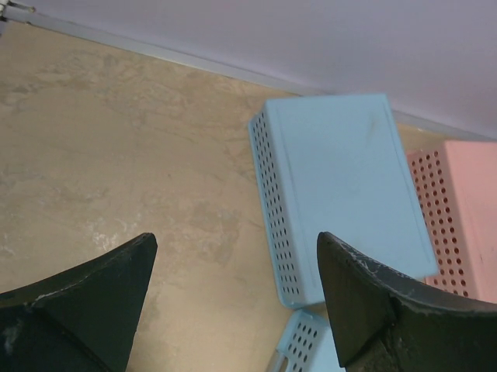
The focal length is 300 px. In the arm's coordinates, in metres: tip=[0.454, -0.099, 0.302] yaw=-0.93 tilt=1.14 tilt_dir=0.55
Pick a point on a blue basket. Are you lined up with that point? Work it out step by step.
Blue basket: at (331, 170)
Where the gripper would land if it went straight down: (204, 267)
Offset right in the picture ≈ 0.155 m
Offset up in the picture ≈ 0.120 m
Picture right, in the arm's axes = (cos(yaw), sin(yaw)) = (cos(-0.93), sin(-0.93)) = (0.598, -0.802)
Picture up, in the arm's axes = (-sin(yaw), cos(yaw)) = (0.802, 0.598)
Move = offset right × picture right + offset up × picture up = 0.155 × (0.598, -0.802) + 0.120 × (0.802, 0.598) = (0.189, -0.053) m
New position = tip + move = (0.454, -0.099) + (0.189, -0.053) = (0.643, -0.152) m
Distance to move = √(0.189² + (-0.053)²) = 0.196 m
Lined up (within 0.02 m)? 0.196 ≥ 0.02, so no
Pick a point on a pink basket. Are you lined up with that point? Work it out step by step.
Pink basket: at (454, 173)
Where the gripper would land if it went straight down: (204, 267)
Offset right in the picture ≈ 0.351 m
Offset up in the picture ≈ 0.129 m
Picture right, in the arm's axes = (cos(yaw), sin(yaw)) = (cos(-0.93), sin(-0.93)) = (0.598, -0.802)
Picture up, in the arm's axes = (-sin(yaw), cos(yaw)) = (0.802, 0.598)
Move = offset right × picture right + offset up × picture up = 0.351 × (0.598, -0.802) + 0.129 × (0.802, 0.598) = (0.313, -0.204) m
New position = tip + move = (0.454, -0.099) + (0.313, -0.204) = (0.767, -0.303) m
Distance to move = √(0.313² + (-0.204)²) = 0.374 m
Lined up (within 0.02 m)? 0.374 ≥ 0.02, so no
